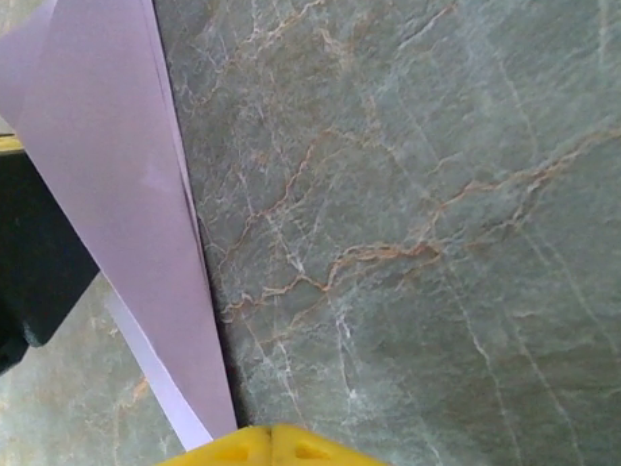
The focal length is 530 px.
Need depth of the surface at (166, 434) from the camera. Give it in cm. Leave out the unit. 19
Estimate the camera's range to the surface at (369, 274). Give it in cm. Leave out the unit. 11
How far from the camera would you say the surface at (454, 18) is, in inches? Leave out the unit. 3
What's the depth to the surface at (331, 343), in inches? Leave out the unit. 5
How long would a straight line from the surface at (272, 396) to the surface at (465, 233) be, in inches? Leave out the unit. 3
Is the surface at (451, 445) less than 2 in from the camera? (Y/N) N
